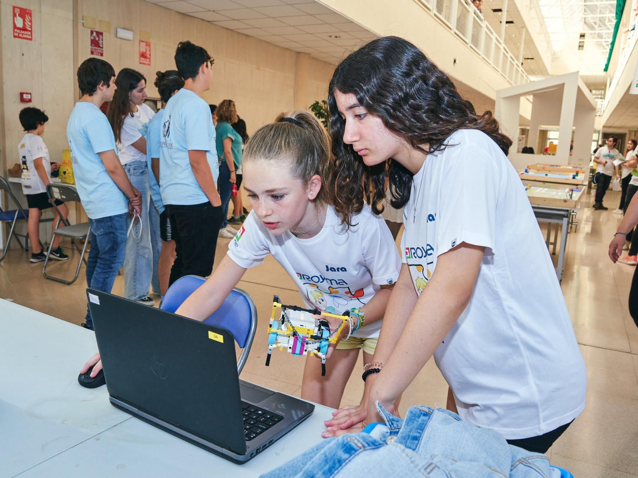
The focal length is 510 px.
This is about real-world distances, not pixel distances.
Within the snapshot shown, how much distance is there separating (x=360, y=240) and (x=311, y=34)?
23.2ft

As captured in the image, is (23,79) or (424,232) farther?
(23,79)

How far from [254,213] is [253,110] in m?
7.43

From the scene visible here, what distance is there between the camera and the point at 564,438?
2.33 metres

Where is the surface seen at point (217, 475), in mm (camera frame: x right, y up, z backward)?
(-184, -428, -915)

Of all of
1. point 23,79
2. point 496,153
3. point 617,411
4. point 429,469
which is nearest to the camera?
point 429,469

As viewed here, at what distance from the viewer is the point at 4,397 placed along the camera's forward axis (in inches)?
45.7

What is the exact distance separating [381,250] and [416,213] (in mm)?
318

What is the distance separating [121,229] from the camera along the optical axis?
3152 millimetres

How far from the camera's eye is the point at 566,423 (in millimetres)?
1022

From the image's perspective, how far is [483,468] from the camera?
2.00 feet

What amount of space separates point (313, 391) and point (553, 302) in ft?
2.88

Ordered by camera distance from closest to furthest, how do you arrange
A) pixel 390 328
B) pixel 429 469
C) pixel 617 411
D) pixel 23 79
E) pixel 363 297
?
pixel 429 469
pixel 390 328
pixel 363 297
pixel 617 411
pixel 23 79

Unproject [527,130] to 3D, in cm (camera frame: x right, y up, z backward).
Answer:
(1069, 559, -2636)

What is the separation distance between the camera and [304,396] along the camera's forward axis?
64.1 inches

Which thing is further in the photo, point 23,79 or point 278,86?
point 278,86

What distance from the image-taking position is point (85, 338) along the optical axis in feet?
4.89

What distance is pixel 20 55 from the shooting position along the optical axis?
4.97 meters

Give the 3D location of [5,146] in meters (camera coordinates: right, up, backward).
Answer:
(-3.18, 0.94, -5.08)

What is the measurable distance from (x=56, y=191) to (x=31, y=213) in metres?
0.55

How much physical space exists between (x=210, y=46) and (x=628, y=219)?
6.05 meters

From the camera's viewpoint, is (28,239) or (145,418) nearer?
(145,418)

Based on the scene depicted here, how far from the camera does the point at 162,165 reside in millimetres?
3247
